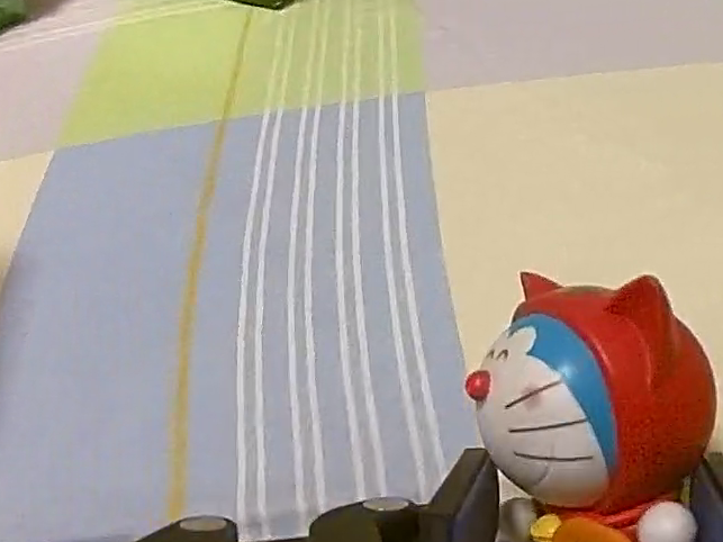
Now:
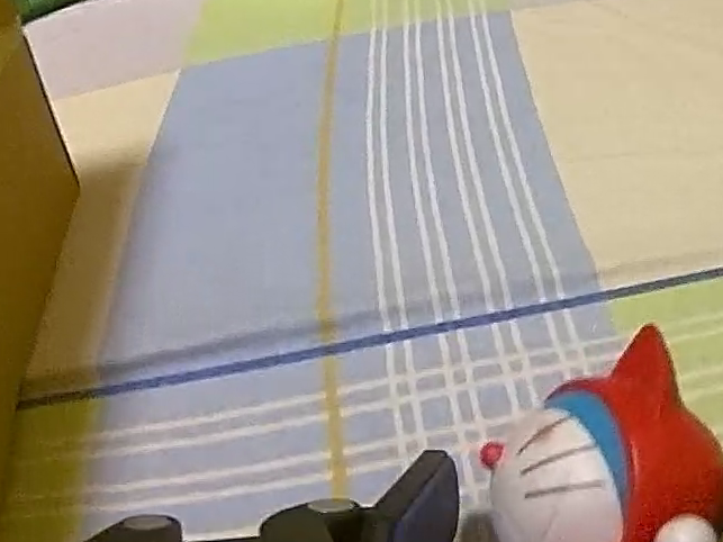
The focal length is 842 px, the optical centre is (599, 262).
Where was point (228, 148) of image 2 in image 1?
[91, 269]
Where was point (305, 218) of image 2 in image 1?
[164, 379]
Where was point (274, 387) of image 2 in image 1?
out of view
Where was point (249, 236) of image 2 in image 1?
[102, 398]
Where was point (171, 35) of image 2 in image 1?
[51, 101]
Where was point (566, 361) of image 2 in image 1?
out of view
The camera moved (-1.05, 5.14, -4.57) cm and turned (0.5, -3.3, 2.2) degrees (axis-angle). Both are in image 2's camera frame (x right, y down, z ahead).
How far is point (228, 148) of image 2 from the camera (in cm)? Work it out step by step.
Match in image 1: (91, 269)
Lens distortion: too large to triangulate
Estimated depth ≈ 28.4 cm
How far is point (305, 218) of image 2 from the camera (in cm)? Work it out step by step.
Match in image 1: (164, 379)
Lens distortion: too large to triangulate
Estimated depth ≈ 25.5 cm
